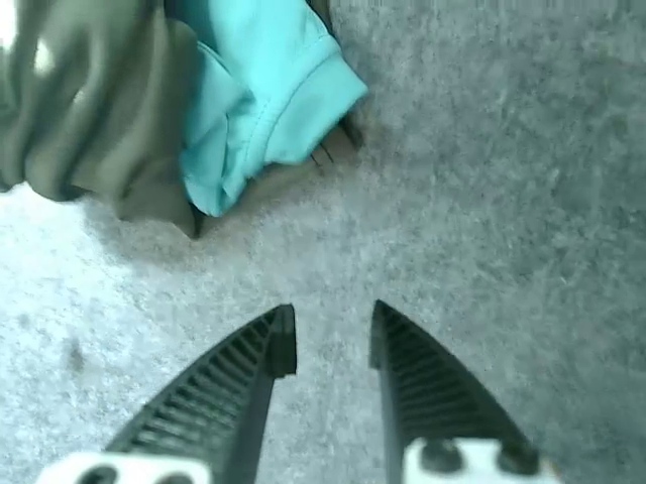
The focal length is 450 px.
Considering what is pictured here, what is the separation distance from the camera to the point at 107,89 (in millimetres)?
157

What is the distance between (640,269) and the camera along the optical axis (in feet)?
0.700

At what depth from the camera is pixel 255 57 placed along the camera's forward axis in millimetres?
190

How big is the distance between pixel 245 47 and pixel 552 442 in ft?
0.782

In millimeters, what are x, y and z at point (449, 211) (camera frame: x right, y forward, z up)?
(62, 220, 15)

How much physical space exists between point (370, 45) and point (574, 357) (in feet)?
0.587

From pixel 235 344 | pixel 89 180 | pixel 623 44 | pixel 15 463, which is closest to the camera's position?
pixel 235 344

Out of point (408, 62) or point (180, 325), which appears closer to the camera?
point (408, 62)

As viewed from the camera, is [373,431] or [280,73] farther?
[373,431]

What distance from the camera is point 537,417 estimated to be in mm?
229

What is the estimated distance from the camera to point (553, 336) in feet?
0.732

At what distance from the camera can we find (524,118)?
0.689 ft

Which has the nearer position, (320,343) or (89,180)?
(89,180)

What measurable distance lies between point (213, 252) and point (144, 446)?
162 mm

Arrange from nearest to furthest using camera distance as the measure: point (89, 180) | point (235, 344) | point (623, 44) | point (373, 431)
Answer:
point (235, 344) → point (89, 180) → point (623, 44) → point (373, 431)

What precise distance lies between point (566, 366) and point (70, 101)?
242 mm

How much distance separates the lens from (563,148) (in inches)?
8.26

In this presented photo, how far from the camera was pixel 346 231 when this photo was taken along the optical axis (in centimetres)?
22.7

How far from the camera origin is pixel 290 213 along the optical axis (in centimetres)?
23.0

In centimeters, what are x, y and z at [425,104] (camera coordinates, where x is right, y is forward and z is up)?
(4.9, 21.4, 6.5)

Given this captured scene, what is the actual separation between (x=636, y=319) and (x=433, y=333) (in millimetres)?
95

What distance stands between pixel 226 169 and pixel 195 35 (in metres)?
0.057

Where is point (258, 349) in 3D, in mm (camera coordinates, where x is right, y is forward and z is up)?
(-16, 115, -27)
